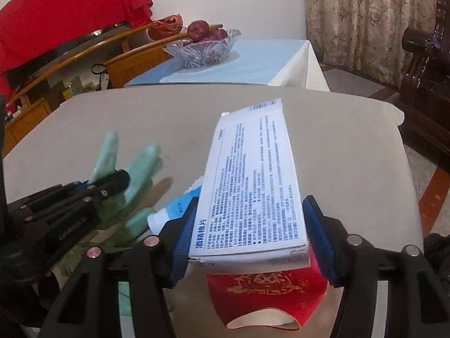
Input: Is the white printed box located at (252, 182) down or up from the red paper cup located at (269, 294) as it appears in the image? Answer in JSON.
Output: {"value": "up"}
Input: Do you think the white printed box located at (252, 182) is too wide for the gripper fingers if they open to 1 in? Answer in JSON.
Output: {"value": true}
